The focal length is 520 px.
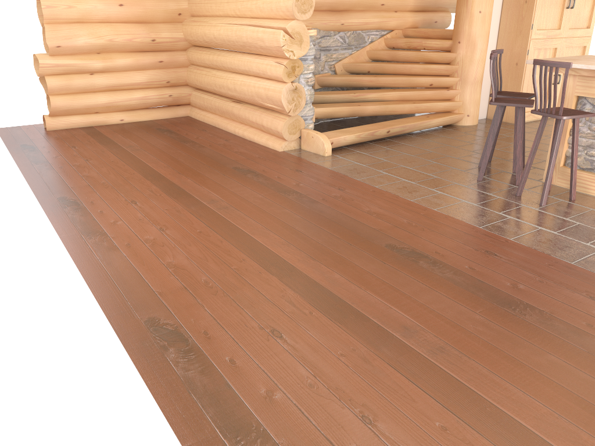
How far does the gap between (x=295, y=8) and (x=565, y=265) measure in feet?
13.8

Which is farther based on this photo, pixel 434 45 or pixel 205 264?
pixel 434 45

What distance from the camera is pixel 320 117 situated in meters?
7.27

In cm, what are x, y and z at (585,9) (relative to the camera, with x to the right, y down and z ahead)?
(483, -359, 863)

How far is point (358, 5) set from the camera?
26.9 ft

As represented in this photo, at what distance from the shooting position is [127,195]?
5209 mm

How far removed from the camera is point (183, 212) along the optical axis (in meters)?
4.76

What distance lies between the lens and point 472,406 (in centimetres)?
242

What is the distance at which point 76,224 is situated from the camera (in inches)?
177

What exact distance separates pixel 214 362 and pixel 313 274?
1.13m

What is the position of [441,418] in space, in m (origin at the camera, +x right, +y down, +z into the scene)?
(0.66, 0.89, 2.35)

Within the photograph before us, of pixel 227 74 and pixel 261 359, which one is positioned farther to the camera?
pixel 227 74

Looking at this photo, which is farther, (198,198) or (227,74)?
(227,74)

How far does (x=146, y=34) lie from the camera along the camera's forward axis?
8.27 metres

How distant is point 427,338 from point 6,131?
24.8ft

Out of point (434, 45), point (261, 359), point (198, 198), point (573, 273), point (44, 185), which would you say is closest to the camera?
point (261, 359)

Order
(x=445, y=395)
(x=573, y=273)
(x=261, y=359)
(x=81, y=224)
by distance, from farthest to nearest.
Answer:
1. (x=81, y=224)
2. (x=573, y=273)
3. (x=261, y=359)
4. (x=445, y=395)

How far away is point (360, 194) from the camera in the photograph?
17.2 ft

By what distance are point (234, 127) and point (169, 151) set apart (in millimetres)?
1313

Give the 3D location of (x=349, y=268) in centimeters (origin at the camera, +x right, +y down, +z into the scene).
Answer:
(38, 33, 374)

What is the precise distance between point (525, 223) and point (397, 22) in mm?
5416

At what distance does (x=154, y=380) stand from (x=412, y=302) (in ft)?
5.38

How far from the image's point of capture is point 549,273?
12.0 feet
